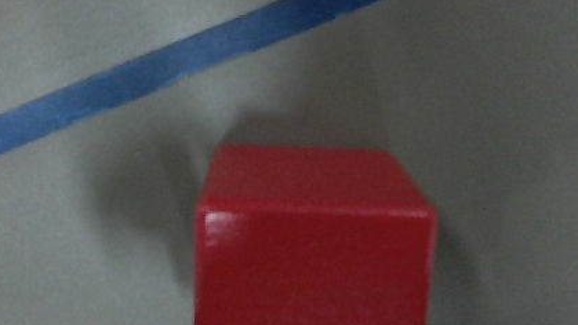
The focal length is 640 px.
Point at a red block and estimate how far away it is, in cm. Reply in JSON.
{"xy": [315, 237], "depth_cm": 12.0}
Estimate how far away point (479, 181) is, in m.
0.163
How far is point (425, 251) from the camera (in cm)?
12.2
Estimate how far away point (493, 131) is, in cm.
16.1
